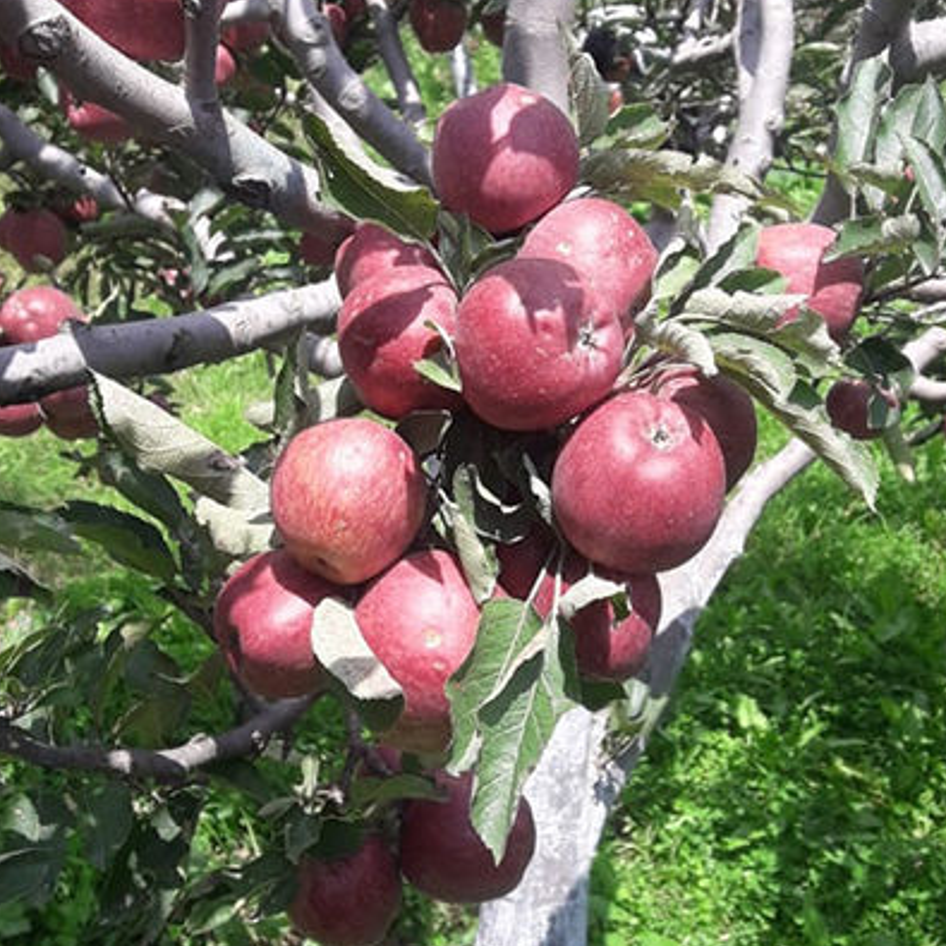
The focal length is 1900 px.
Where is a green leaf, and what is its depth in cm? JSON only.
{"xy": [367, 183], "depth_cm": 73.0}
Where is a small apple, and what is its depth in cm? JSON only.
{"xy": [420, 640], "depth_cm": 70.0}
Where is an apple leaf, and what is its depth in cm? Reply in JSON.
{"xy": [518, 736], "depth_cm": 68.2}
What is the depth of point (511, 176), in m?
0.751
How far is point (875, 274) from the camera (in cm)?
87.1
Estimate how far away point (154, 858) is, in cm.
98.2
